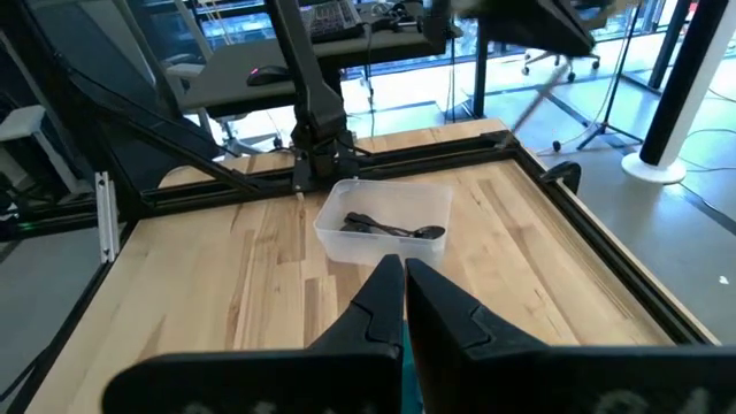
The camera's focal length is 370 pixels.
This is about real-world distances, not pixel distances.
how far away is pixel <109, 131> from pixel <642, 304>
81 centimeters
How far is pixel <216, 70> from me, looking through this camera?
120 centimeters
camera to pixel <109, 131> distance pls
61 centimeters
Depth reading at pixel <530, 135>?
252 centimeters
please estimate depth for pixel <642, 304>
44 centimeters
